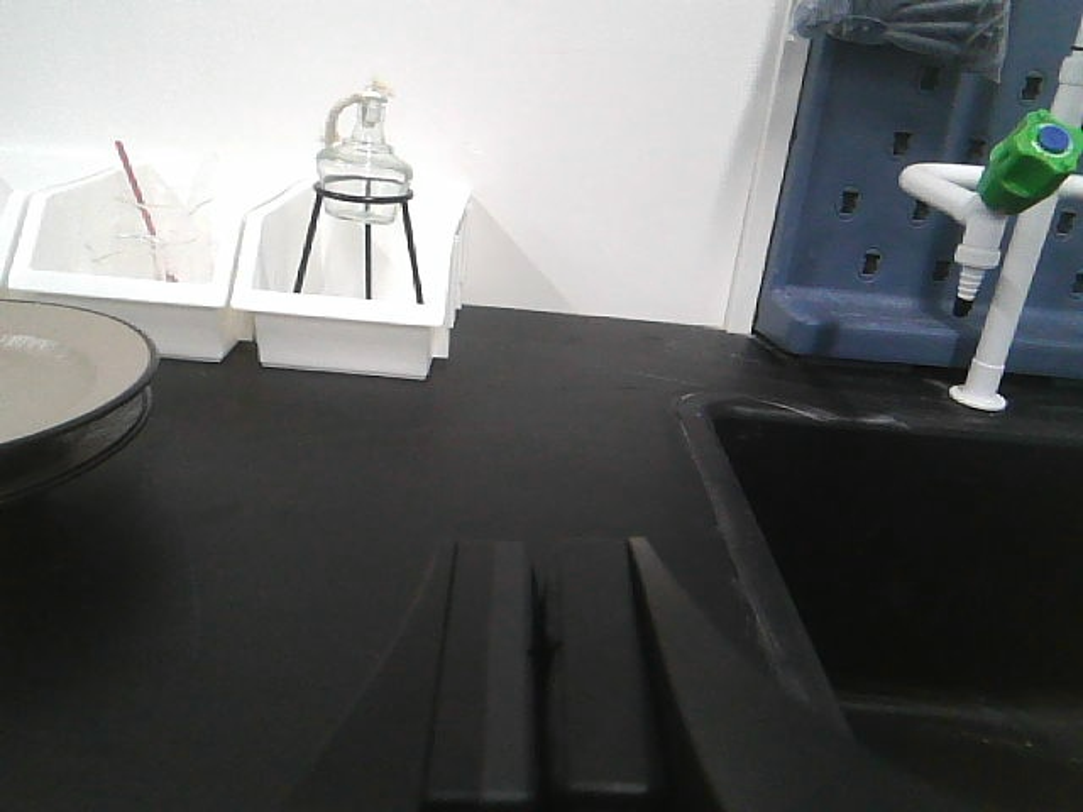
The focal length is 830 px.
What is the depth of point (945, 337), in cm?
73.5
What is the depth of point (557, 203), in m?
0.81
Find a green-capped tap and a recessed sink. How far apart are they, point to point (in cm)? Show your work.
Green-capped tap: pixel (1016, 203), depth: about 47.9 cm
Recessed sink: pixel (897, 560), depth: about 69.3 cm
Offset in the image plane: about 25.1 cm
Depth offset = 69.3 - 47.9 = 21.4 cm
Distance = sqrt(offset in the image plane^2 + depth offset^2) = sqrt(25.1^2 + 21.4^2) = 33.0 cm
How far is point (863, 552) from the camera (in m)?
0.69
